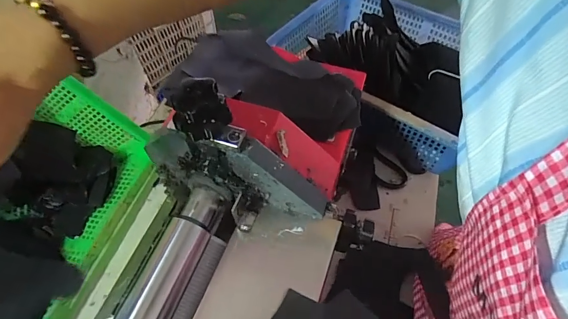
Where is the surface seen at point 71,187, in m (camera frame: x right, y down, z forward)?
(-0.342, 0.045, 0.556)

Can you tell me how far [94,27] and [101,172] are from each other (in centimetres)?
43.0

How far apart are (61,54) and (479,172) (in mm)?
260

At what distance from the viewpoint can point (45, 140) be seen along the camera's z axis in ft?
1.91

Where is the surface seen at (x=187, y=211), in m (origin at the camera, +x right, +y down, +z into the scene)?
(-0.091, 0.049, 0.326)

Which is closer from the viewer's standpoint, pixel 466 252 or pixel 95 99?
pixel 466 252

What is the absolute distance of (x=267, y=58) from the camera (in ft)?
1.49

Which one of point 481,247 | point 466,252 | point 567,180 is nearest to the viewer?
point 567,180

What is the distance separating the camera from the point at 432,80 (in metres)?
0.52

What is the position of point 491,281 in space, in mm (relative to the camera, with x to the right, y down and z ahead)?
(125, 73, 208)

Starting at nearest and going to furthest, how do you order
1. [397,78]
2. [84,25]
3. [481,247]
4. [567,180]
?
[567,180] → [84,25] → [481,247] → [397,78]

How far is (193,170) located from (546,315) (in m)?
0.28

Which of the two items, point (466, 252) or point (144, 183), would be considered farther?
point (144, 183)

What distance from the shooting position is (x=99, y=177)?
0.56 metres

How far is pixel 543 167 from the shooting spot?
0.578 ft

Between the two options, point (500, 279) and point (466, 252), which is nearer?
point (500, 279)

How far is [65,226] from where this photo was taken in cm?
54.3

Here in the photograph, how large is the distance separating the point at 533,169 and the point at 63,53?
0.26 metres

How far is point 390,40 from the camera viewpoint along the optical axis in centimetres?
51.7

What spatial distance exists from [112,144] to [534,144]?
60.0cm

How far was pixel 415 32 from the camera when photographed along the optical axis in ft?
2.24

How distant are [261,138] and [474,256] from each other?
201 mm

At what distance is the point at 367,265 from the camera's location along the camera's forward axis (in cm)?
52.2
